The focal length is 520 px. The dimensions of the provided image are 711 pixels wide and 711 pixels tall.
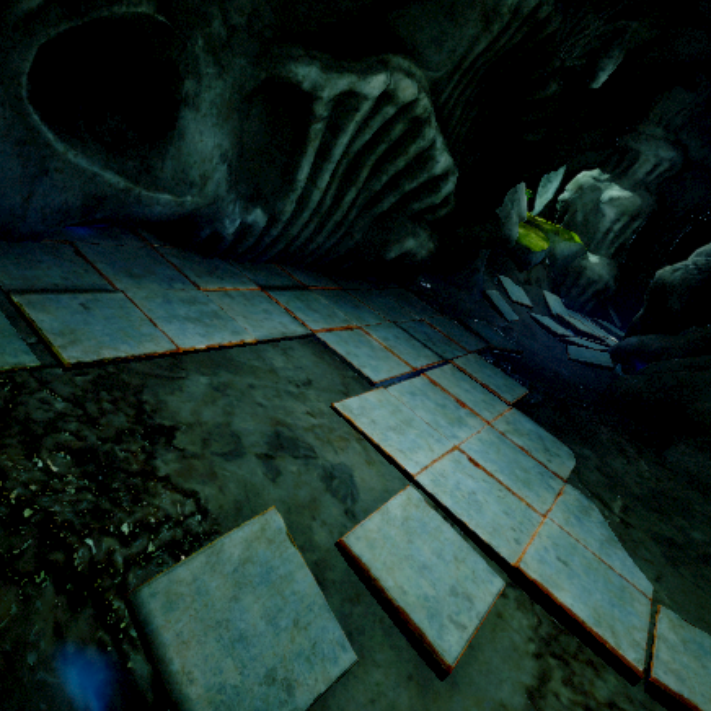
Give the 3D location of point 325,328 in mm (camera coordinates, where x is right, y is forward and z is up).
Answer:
(-300, 5133, 283)

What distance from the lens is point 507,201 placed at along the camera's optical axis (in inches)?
440

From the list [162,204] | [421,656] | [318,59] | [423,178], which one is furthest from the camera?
[423,178]

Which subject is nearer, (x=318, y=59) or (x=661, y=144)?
(x=318, y=59)

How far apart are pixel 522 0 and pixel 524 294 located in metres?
7.80

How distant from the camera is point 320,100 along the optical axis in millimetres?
4599

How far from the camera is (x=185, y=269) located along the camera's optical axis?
4.75 m

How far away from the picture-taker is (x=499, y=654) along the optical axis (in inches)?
117

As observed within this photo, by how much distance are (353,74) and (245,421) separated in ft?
10.7

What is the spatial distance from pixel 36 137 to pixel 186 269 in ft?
5.34

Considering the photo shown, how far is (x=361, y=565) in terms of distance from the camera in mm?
2904

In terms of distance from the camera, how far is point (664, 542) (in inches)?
178

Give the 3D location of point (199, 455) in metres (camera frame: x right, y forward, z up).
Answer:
(-0.87, 2.94, -0.54)

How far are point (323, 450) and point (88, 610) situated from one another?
1663 mm

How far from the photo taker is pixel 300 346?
4.68m

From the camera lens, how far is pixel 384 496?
3.47 meters

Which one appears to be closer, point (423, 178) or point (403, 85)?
point (403, 85)

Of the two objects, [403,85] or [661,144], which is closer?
[403,85]

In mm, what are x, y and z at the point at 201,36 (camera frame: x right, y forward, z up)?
(-1294, 4076, 2681)

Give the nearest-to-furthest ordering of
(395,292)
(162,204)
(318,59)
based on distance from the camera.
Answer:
(162,204)
(318,59)
(395,292)

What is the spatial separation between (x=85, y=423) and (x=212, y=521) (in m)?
0.84

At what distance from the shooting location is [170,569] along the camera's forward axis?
2.35 meters

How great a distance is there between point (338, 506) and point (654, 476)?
3.91 m
